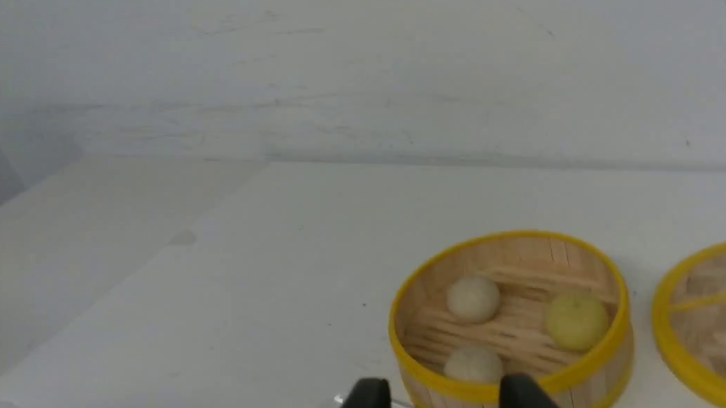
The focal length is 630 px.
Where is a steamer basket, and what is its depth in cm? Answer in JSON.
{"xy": [542, 263], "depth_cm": 65.8}
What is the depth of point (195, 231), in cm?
101.9
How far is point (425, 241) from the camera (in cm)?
81.9
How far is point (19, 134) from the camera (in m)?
1.609
